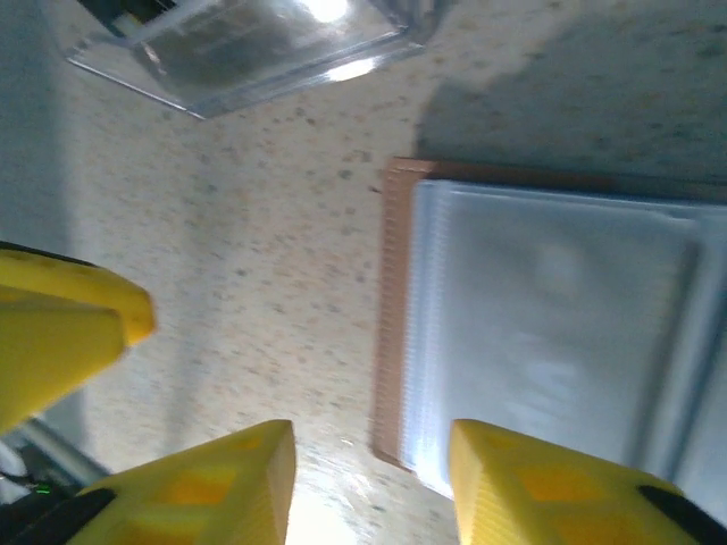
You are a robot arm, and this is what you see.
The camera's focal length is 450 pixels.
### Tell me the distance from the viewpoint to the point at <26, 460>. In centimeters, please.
46.7 cm.

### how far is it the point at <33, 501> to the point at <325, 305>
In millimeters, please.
441 mm.

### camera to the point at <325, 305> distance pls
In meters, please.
0.164 m.

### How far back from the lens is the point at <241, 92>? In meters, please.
0.159 m.

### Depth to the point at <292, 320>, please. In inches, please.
7.0 in.

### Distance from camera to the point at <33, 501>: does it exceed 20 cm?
Yes.

